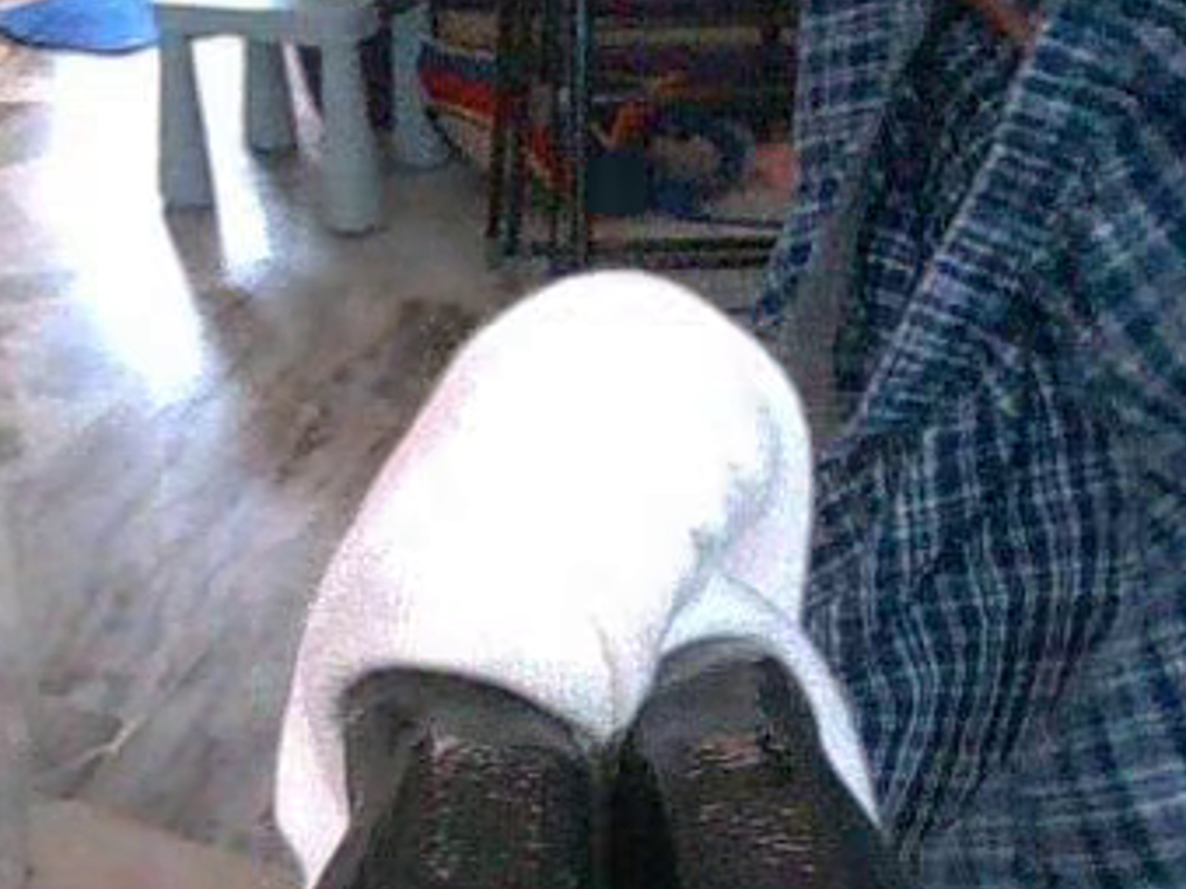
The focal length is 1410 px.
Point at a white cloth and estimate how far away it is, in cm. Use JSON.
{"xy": [589, 509], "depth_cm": 8.9}
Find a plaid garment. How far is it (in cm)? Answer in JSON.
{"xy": [1117, 271], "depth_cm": 40.1}
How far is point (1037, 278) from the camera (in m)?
0.435
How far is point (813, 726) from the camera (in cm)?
7.9
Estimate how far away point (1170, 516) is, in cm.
38.2
